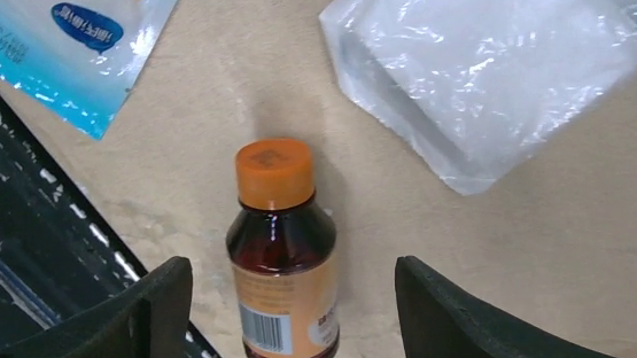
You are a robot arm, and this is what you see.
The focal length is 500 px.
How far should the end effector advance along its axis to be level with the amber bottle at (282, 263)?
0.020 metres
